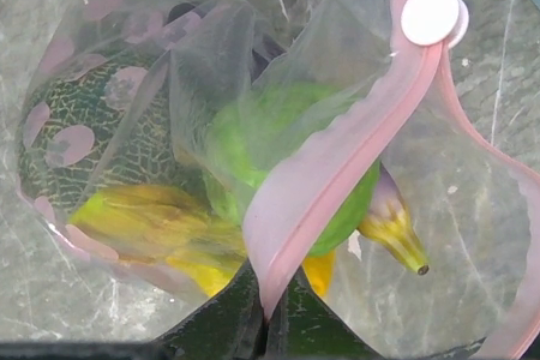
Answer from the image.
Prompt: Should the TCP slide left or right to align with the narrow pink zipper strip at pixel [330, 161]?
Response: right

